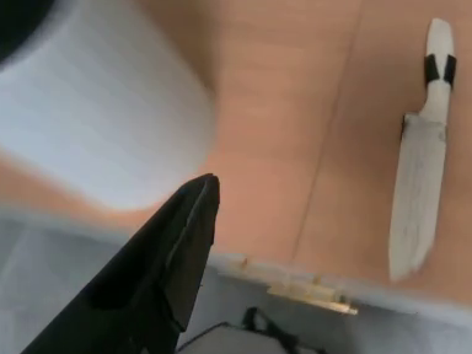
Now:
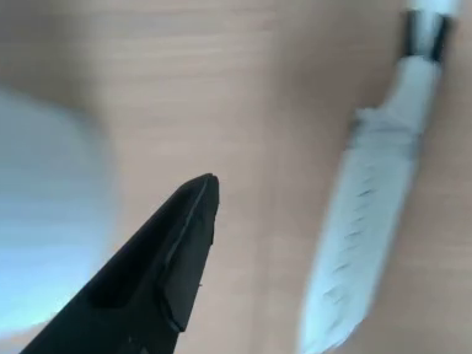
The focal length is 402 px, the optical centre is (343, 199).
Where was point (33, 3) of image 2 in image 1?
[178, 7]
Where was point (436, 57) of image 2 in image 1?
[450, 81]
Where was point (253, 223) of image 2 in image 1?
[311, 167]
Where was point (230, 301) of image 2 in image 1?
[285, 214]
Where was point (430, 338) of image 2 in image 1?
[420, 253]
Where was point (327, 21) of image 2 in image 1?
[381, 52]
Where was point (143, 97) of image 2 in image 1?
[246, 78]
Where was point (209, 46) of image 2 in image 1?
[299, 54]
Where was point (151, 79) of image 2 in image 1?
[255, 67]
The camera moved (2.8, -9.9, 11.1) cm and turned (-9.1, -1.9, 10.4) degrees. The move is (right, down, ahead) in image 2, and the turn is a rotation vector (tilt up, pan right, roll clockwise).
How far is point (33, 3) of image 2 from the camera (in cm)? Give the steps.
Match in image 1: (178, 7)
Lens distortion: small
With the camera's turn undone = (178, 7) rotated by (9.1, 1.9, -10.4) degrees = (139, -39)
Shift in x = 139 − 33 = 106 px
Pixels from centre = 139 − 343 = -204 px
Depth = (focal length × move right − pixels from centre × move ahead) / shift = (402 × 2.8 − (-204) × 11.1) / 106 = (1125.6 − (-2264.4)) / 106 = 3390 / 106 = 32.0 cm
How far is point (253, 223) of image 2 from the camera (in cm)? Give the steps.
Match in image 1: (311, 167)
Lens distortion: small
With the camera's turn undone = (311, 167) rotated by (9.1, 1.9, -10.4) degrees = (312, 107)
Shift in y = 107 − 223 = -116 px
Pixels from centre = 107 − 199 = -92 px
Depth = (focal length × move down − pixels from centre × move ahead) / shift = (402 × (-9.9) − (-92) × 11.1) / (-116) = (-3979.8 − (-1021.2)) / (-116) = -2958.6 / (-116) = 25.5 cm
